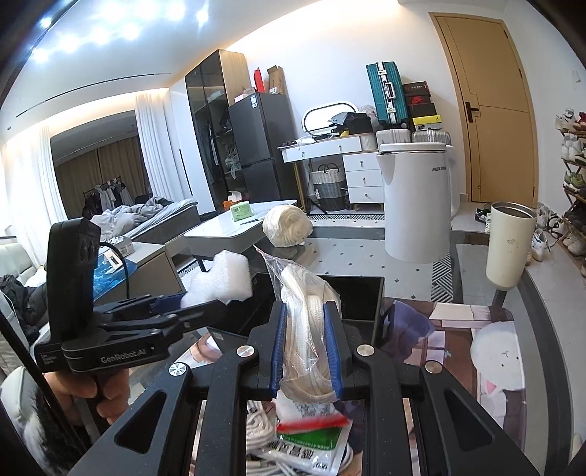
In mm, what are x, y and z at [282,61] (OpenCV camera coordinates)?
(-257, -2326, 1975)

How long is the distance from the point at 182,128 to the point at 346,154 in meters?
2.50

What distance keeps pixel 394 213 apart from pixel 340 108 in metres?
2.14

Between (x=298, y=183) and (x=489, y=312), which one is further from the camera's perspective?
(x=298, y=183)

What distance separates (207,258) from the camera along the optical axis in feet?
4.19

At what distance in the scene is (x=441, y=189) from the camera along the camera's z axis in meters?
0.33

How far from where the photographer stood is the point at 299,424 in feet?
0.46

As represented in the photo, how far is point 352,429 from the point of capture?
0.519ft

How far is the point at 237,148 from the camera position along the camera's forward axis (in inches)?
93.59

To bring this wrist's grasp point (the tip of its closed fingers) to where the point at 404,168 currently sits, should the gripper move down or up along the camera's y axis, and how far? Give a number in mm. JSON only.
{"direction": "up", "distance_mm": 179}

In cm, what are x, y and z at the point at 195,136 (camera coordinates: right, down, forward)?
(-152.6, -164.9, 258.6)

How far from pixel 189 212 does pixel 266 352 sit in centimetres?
208.0

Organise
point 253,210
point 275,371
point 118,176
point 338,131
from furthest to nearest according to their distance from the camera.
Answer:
point 118,176 > point 338,131 > point 253,210 > point 275,371

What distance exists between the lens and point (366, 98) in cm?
184.2

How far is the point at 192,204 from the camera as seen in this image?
1.86 meters

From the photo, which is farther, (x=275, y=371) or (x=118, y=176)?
(x=118, y=176)

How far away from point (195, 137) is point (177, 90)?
0.95 m

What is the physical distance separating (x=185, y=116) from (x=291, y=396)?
3585mm

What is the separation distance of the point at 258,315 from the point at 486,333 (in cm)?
31.7

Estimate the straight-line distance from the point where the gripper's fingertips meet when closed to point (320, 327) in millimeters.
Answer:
15

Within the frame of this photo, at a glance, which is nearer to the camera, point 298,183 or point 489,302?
point 489,302

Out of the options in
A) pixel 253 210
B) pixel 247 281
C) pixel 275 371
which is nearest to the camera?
pixel 275 371

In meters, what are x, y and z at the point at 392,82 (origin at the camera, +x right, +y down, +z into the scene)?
(0.736, -1.429, 1.371)

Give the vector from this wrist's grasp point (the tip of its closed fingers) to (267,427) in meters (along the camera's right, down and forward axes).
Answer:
(-0.029, 0.097, 0.004)

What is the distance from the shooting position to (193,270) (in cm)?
167.5

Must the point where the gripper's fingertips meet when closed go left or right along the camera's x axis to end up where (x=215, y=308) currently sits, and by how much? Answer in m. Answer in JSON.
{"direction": "left", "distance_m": 0.071}

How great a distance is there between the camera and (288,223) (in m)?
0.56
